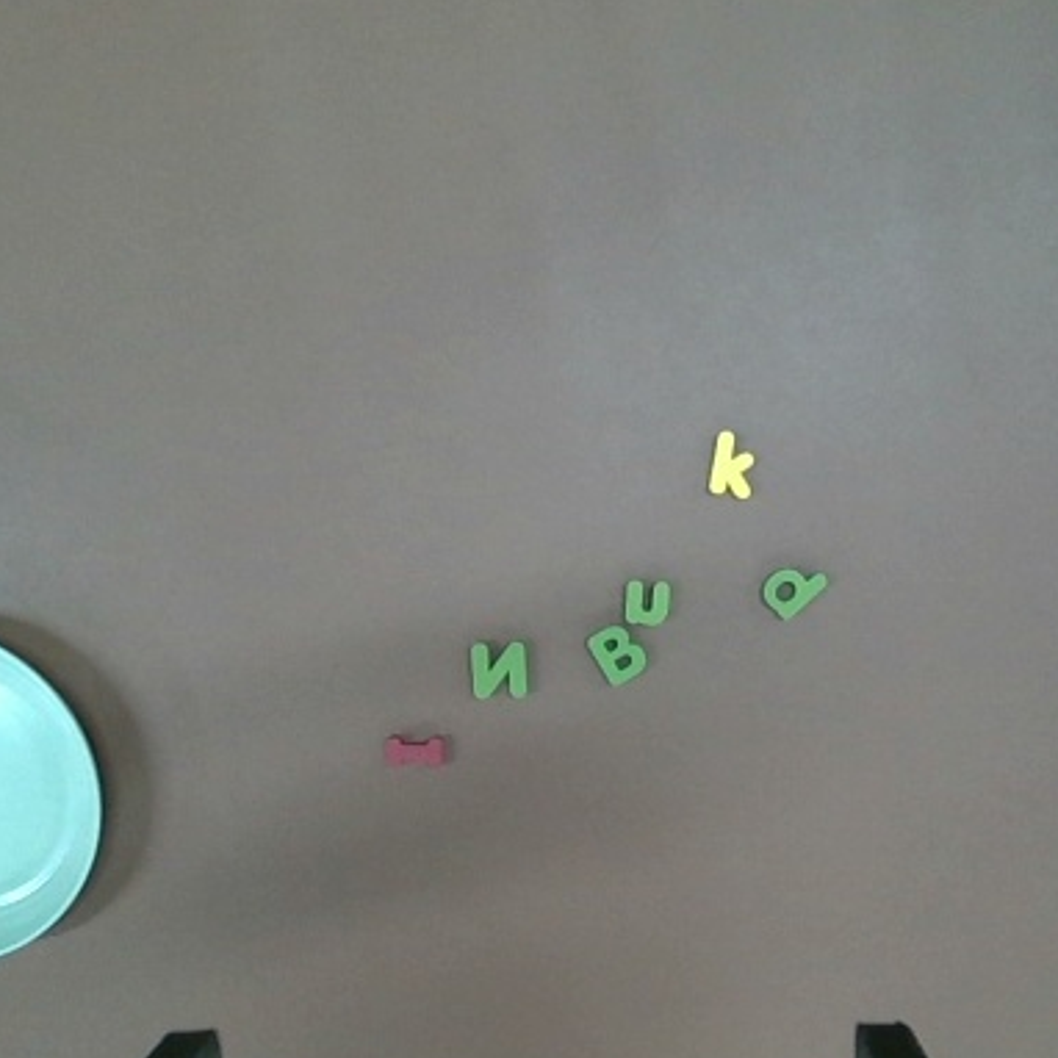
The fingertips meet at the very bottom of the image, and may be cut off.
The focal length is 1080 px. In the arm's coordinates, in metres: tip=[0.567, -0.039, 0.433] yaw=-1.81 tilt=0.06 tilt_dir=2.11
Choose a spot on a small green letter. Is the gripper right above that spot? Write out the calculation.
Small green letter: pixel (787, 591)
Where the gripper would land: (618, 637)
Error right in the image: about 0.094 m
Error up in the image: about 0.025 m
Image right, in the arm's axes = (cos(yaw), sin(yaw)) = (cos(-1.81), sin(-1.81)) = (-0.237, -0.972)
Image up, in the arm's axes = (-sin(yaw), cos(yaw)) = (0.972, -0.237)
Move = error right * image right + error up * image up = 0.094 * (-0.237, -0.972) + 0.025 * (0.972, -0.237) = (0.002, -0.097) m
Goal = tip + move = (0.567, -0.039) + (0.002, -0.097) = (0.569, -0.136) m
Length of the move = sqrt(0.002^2 + (-0.097)^2) = 0.097 m
Lined up (within 0.02 m)? 0.097 >= 0.02, so no
